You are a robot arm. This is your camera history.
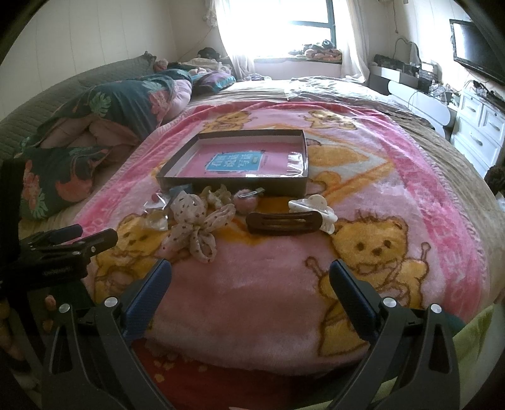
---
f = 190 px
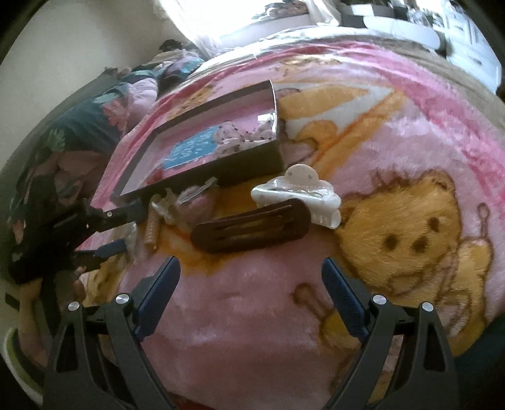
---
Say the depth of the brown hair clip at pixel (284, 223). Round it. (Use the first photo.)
about 11 inches
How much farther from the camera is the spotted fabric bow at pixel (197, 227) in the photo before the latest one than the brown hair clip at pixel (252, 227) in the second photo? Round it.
4 inches
